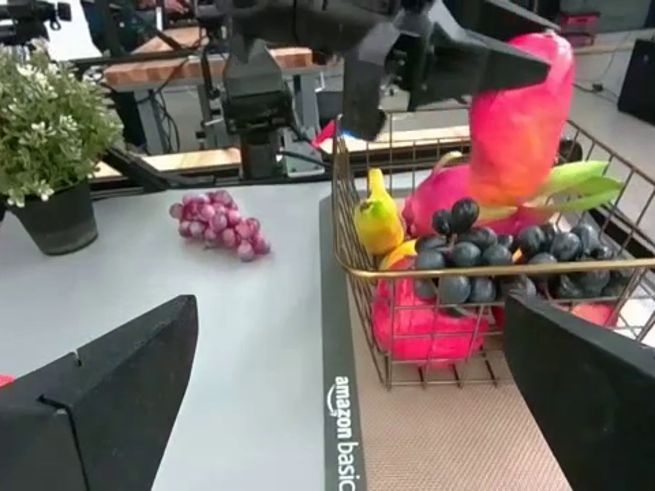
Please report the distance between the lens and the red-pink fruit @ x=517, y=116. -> 27.1 centimeters
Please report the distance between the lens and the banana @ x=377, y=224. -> 35.4 centimeters
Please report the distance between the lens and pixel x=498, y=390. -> 31.4 centimeters
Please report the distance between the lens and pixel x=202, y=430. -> 30.1 centimeters
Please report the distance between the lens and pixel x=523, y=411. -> 29.9 centimeters
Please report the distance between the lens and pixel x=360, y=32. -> 27.2 centimeters
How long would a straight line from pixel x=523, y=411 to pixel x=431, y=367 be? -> 6.5 centimeters
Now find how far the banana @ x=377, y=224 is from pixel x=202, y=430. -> 19.7 centimeters
